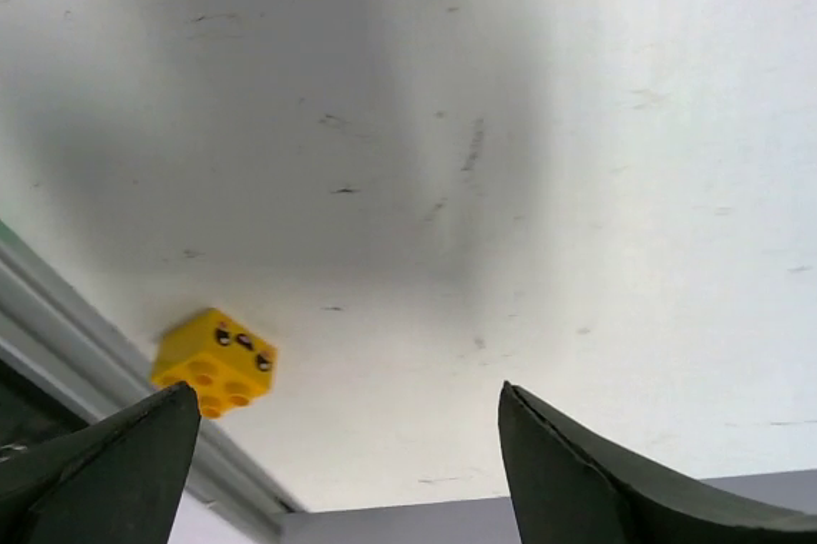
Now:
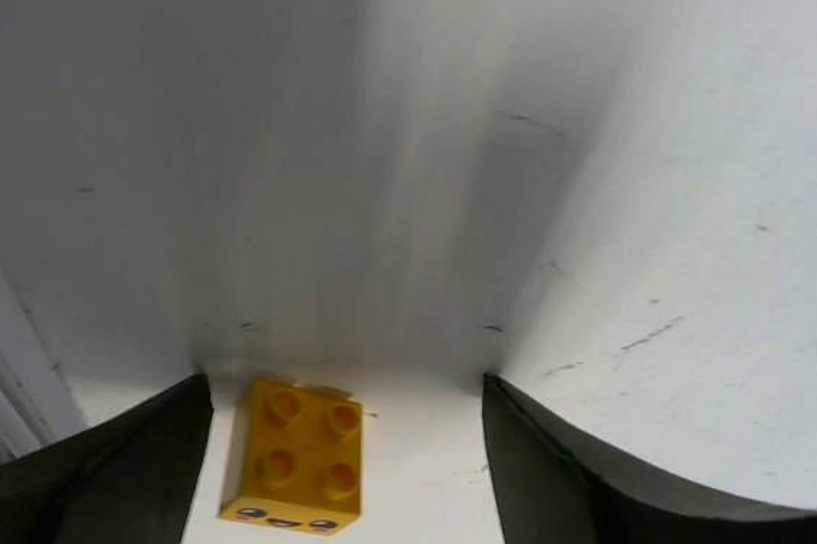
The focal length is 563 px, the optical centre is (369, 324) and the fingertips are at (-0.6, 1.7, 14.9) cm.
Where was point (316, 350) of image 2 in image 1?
[239, 260]
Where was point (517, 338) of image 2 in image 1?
[371, 193]
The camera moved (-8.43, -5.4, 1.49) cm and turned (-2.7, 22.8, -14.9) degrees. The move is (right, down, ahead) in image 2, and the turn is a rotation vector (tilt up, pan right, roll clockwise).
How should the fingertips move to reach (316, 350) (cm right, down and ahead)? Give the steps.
Same point in image 1: (239, 260)
Lens distortion: small
With the camera's turn undone = (239, 260) rotated by (2.7, -22.8, 14.9) degrees = (-5, 147)
Parallax in x = -5 - 316 = -321 px
Pixels from centre = -5 - 369 = -374 px
Depth = (focal length * move right - pixels from centre * move ahead) / parallax = (563 * (-8.43) - (-374) * 1.49) / (-321) = (-4746.09 - (-557.26)) / (-321) = -4188.83 / (-321) = 13.0 cm
Right of the camera = (x - centre x) * depth / focal length = (316 - 369) * 13.0 / 563 = -1.2 cm
Down from the camera = (y - centre y) * depth / focal length = (350 - 324) * 13.0 / 563 = 0.6 cm
From the fingertips = (right, down, depth) - fingertips = (-1.2, 0.6, 13.0) - (-0.6, 1.7, 14.9) = (-0.6, -1.1, -1.9) cm
If I closed now, would that point be between the fingertips? no
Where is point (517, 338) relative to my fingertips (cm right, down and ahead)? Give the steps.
Same point in image 1: (371, 193)
Lens distortion: small
With the camera's turn undone = (371, 193) rotated by (2.7, -22.8, 14.9) degrees = (178, 129)
Parallax in x = 178 - 517 = -339 px
Pixels from centre = 178 - 369 = -191 px
Depth = (focal length * move right - pixels from centre * move ahead) / parallax = (563 * (-8.43) - (-191) * 1.49) / (-339) = (-4746.09 - (-284.59)) / (-339) = -4461.5 / (-339) = 13.2 cm
Right of the camera = (x - centre x) * depth / focal length = (517 - 369) * 13.2 / 563 = 3.5 cm
Down from the camera = (y - centre y) * depth / focal length = (338 - 324) * 13.2 / 563 = 0.3 cm
From the fingertips = (right, down, depth) - fingertips = (3.5, 0.3, 13.2) - (-0.6, 1.7, 14.9) = (4.1, -1.4, -1.7) cm
If I closed now, would that point be between the fingertips? no
